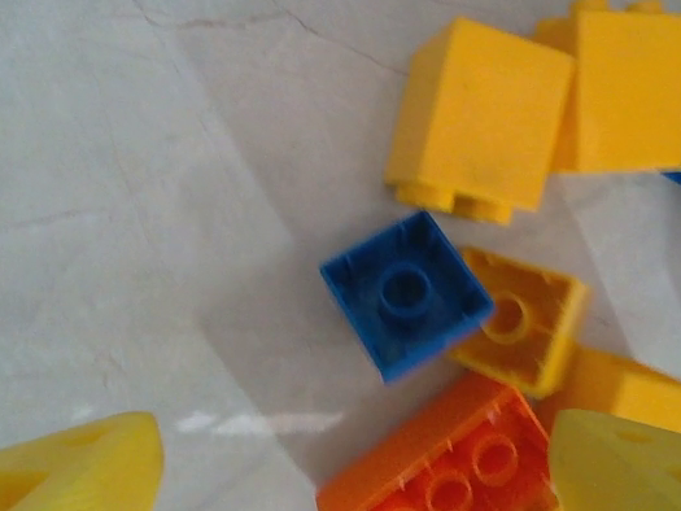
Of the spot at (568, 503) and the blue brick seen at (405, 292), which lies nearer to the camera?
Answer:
the spot at (568, 503)
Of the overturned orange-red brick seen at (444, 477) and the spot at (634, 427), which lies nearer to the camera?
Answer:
the spot at (634, 427)
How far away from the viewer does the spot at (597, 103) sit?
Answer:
12.1 centimeters
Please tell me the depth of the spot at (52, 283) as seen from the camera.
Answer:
13.3 centimeters
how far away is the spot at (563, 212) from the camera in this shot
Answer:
15.7 centimeters
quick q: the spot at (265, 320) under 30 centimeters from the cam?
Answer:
yes
